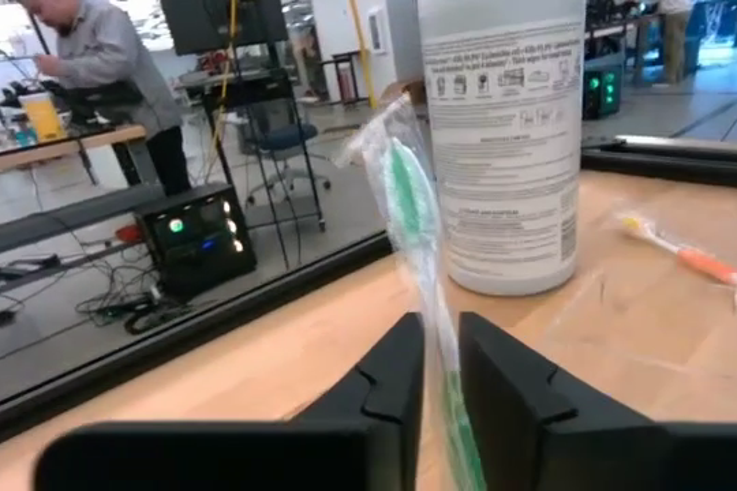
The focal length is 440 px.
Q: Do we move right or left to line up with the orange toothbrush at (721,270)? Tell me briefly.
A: I'm going with right.
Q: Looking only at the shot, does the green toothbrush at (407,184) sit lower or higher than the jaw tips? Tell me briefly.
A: In the shot, the green toothbrush at (407,184) appears higher than the jaw tips.
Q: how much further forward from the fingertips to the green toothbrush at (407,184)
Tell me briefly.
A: That'd be 1.7 cm.
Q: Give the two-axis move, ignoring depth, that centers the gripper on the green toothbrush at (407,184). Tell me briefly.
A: Jog 0.7 cm to the left and 3.2 cm up.
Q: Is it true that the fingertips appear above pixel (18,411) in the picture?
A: Yes.
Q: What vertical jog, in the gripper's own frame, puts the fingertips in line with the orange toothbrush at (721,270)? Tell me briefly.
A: The gripper should go 6.5 cm down.
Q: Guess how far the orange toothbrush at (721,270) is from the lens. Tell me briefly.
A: I'd estimate 31.2 cm.
